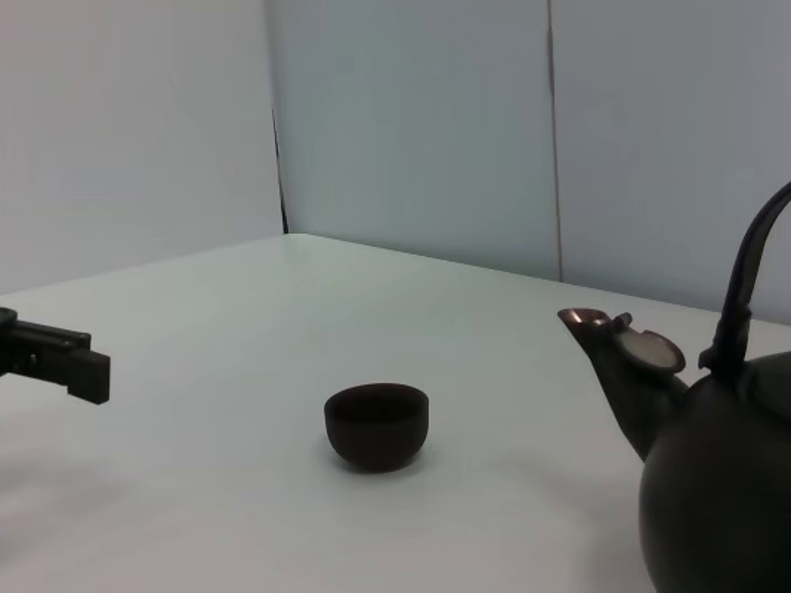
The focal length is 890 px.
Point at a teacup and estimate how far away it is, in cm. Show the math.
Position in the image: (376, 423)
Opposite edges: (326, 428), (428, 428)
Size in pixels = 428 - 326 = 102 px
Real size: about 4.9 cm
Distance from the camera = focal length * real size / size in pixels = 890 * 4.9 / 102 = 42.8 cm
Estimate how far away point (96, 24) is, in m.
0.870
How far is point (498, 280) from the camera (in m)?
0.754
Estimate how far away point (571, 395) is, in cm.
50.1
